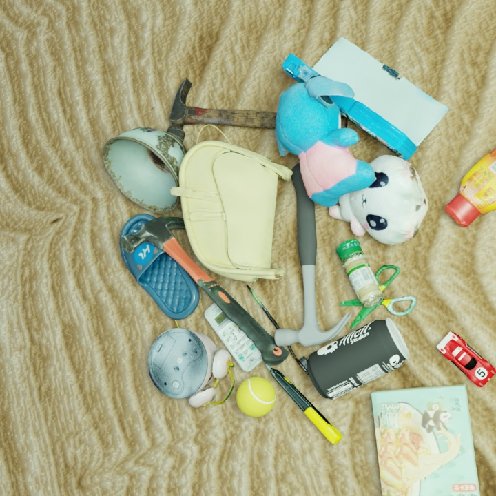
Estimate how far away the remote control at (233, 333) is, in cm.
108.2
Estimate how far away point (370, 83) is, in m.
0.96
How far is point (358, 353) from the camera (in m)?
0.94
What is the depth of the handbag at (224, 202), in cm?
104.7
